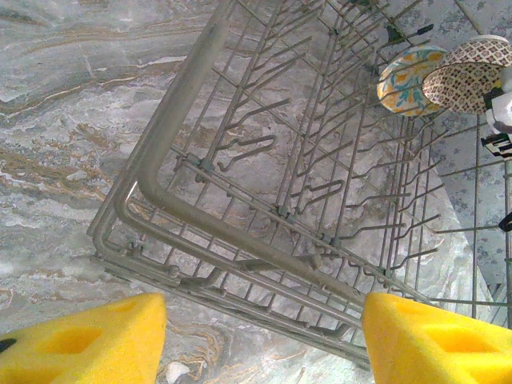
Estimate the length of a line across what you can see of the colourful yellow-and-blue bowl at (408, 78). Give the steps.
Real size ≈ 10.1 cm
Edge pixels: (405, 115), (414, 46)
Size in pixels = √((414 - 405)² + (115 - 46)²) = 70 px
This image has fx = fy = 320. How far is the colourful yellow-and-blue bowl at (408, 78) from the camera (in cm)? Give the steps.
Depth = focal length × real size / size in pixels = 320 × 10.1 / 70 = 46.2 cm
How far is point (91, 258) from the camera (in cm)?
27.3
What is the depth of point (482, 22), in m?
0.546
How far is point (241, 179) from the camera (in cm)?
37.6
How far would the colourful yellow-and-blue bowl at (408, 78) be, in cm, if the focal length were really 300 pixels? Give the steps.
Depth = focal length × real size / size in pixels = 300 × 10.1 / 70 = 43.3 cm
